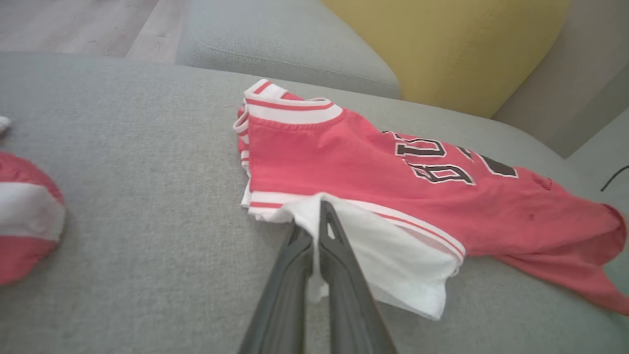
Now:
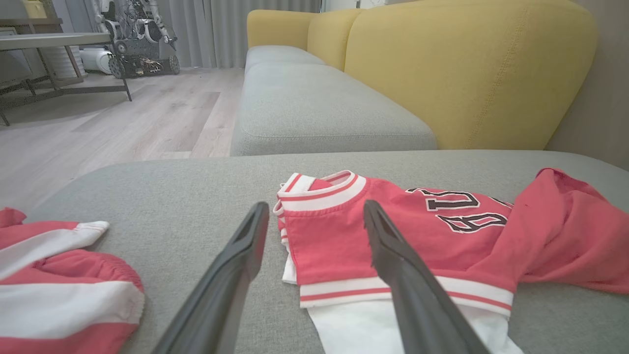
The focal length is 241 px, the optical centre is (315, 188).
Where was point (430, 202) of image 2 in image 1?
[400, 147]
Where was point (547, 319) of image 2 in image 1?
[479, 257]
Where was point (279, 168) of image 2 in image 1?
[239, 86]
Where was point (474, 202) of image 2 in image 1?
[441, 152]
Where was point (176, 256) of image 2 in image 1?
[107, 168]
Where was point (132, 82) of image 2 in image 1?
out of view
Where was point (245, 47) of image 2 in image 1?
out of view
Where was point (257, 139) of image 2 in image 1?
[210, 53]
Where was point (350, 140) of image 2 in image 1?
[317, 75]
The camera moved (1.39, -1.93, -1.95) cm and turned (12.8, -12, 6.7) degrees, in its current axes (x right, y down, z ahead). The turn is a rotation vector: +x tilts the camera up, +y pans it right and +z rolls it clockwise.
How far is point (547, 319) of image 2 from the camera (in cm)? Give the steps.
Match in image 1: (479, 257)
Lens distortion: too large to triangulate
Estimated depth ~ 18.2 cm
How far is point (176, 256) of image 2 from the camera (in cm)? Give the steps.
Match in image 1: (107, 168)
Lens distortion: too large to triangulate
Estimated depth ~ 21.3 cm
